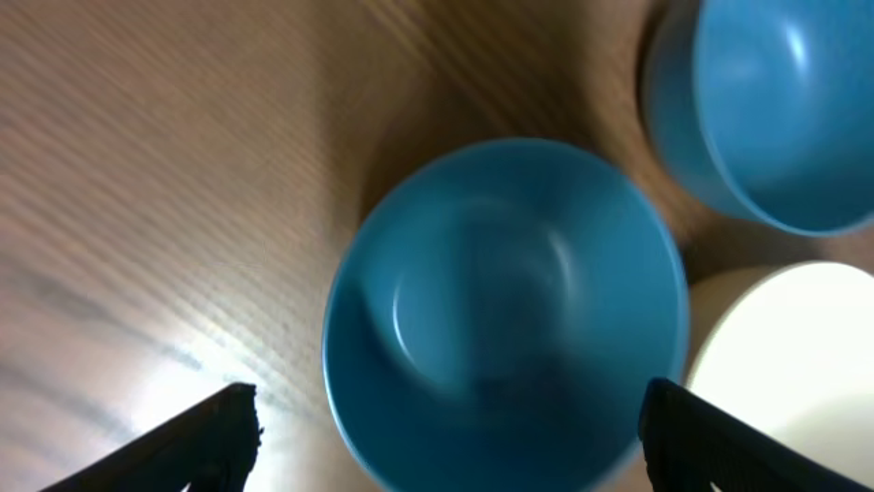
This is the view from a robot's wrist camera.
my fingertips and the white bowl near (781, 371): how far apart? 332 mm
my fingertips and the light blue cup near (508, 323): how far apart? 167 mm
